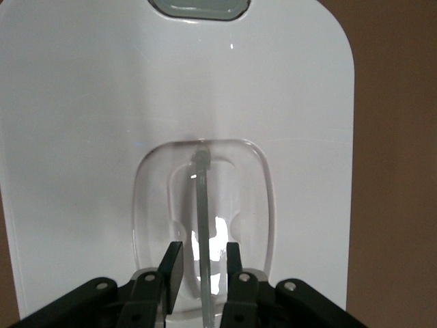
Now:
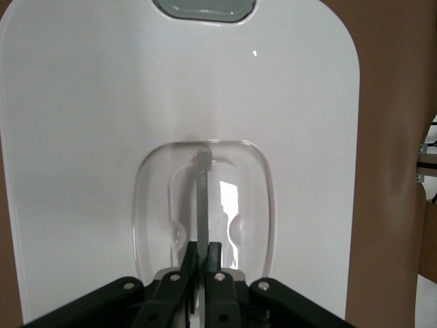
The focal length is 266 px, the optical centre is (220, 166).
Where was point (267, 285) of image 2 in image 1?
on the gripper
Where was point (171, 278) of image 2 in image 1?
on the gripper
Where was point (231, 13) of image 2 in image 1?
moved
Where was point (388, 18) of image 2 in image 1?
out of view
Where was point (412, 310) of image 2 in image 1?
out of view
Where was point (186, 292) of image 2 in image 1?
on the gripper
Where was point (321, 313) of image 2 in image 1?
on the gripper
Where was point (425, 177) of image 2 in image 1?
out of view
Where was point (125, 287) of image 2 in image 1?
on the gripper
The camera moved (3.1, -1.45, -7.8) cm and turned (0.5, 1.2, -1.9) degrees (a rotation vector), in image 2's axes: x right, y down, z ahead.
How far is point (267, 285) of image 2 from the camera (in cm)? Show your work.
In image 1: it moves with the camera, so can't triangulate
Depth by eye ≈ 11.0 cm
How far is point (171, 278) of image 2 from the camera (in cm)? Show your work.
In image 1: it moves with the camera, so can't triangulate
Depth by eye ≈ 11.8 cm
